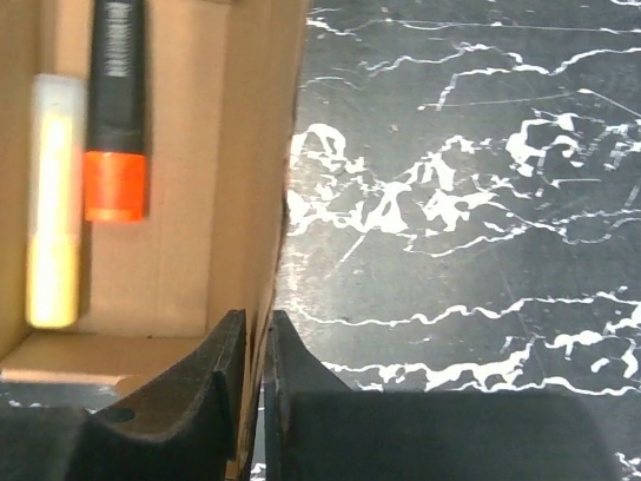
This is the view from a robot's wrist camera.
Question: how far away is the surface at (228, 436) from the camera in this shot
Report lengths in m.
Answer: 0.099

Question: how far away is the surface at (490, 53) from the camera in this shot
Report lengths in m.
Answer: 0.283

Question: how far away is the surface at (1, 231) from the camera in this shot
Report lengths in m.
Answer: 0.210

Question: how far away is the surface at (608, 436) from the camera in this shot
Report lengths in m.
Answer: 0.329

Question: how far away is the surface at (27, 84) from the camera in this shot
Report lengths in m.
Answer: 0.219

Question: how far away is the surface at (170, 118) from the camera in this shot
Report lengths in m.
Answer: 0.250

